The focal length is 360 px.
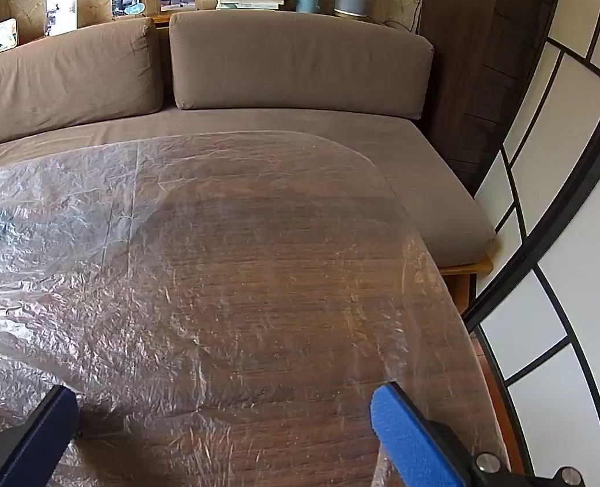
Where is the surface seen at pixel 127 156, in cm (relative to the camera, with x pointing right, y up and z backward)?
(-9.9, 5.5, -18.9)

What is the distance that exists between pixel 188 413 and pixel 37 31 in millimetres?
1513

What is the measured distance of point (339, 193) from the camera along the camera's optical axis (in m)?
0.187

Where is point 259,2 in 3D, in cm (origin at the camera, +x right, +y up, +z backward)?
(-9.2, 86.9, -105.4)

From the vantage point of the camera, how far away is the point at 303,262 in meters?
0.150

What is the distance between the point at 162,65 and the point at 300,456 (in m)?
1.243

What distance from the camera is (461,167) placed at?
4.414 ft

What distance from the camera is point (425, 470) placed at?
72 millimetres

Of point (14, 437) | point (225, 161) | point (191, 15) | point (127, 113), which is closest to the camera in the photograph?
point (14, 437)

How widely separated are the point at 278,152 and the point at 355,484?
0.175 m

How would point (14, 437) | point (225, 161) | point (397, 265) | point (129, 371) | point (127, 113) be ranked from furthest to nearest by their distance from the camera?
point (127, 113)
point (225, 161)
point (397, 265)
point (129, 371)
point (14, 437)

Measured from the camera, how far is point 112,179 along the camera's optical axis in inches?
6.78

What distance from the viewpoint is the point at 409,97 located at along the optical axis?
1231mm

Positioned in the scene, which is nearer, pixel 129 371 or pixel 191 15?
pixel 129 371

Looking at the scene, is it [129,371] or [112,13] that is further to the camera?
[112,13]

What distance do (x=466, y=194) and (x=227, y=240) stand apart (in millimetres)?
1040

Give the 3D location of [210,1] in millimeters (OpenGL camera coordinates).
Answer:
(-271, 916, -1072)

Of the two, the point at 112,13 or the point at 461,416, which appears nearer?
the point at 461,416

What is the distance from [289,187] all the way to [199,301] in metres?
0.082

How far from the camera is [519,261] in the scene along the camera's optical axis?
0.858m

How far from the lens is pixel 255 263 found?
0.478ft

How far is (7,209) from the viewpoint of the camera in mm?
149

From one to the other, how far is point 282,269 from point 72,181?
0.427 ft
